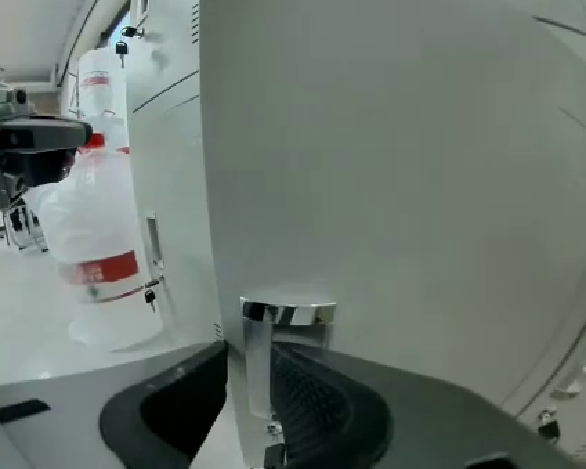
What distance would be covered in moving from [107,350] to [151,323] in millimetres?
137

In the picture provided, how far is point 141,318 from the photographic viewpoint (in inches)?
14.44

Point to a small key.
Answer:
(267, 462)

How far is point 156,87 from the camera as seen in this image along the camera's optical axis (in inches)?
8.75

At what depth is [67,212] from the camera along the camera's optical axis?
0.248 m

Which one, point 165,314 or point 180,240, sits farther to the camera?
point 165,314

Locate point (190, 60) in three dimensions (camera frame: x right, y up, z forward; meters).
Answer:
(-0.114, 0.217, 0.191)

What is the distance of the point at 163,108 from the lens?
0.226 metres

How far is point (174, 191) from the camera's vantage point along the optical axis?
24.9 cm

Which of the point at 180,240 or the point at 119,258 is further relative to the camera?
the point at 119,258

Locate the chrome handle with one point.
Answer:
(286, 316)

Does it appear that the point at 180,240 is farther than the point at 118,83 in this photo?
No

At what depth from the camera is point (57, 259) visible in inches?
9.86

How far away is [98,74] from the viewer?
0.783m

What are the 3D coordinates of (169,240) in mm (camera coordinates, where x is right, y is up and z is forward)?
(-187, -8, 281)

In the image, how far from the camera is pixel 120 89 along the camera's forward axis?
0.952 m

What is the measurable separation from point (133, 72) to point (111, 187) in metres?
0.222

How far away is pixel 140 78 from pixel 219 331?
42.9 cm

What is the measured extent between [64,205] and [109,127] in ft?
3.879
